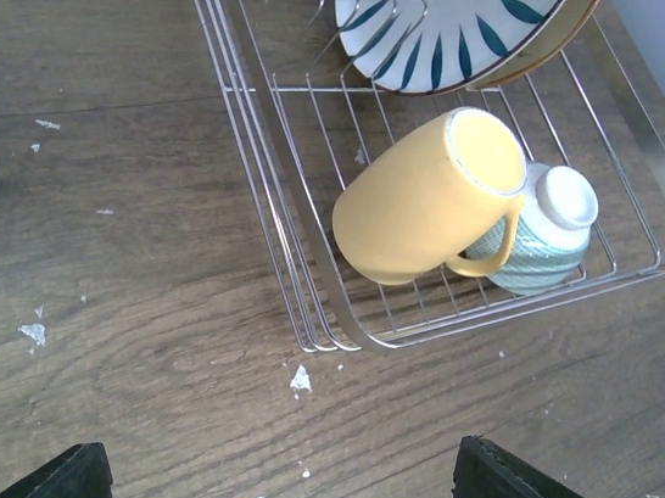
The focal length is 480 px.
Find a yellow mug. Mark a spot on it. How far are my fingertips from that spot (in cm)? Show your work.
Where the fingertips would meet: pixel (283, 470), depth ≈ 9.5 cm
Yellow mug: pixel (439, 189), depth ≈ 25.0 cm
Forward = object depth − fingertip depth = 25.0 − 9.5 = 15.5 cm
Right of the fingertips ≈ 8.3 cm
Down from the fingertips ≈ -9.1 cm
Straight-line distance = √(forward² + right² + down²) = √(15.5² + 8.3² + (-9.1)²) = 19.8 cm
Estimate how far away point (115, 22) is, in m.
0.353
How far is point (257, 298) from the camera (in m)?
0.323
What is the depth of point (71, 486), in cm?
7.7
